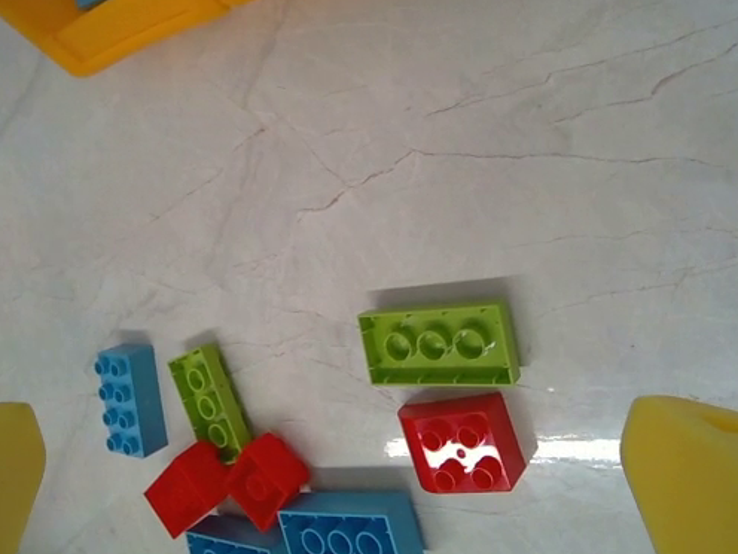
Judging from the image, the blue lego at (134, 419) is about 6.6 cm long.
In real life, the green lego at (432, 344) is about 6.5 cm long.
The width across the green lego at (432, 344) works out to 3.2 cm.
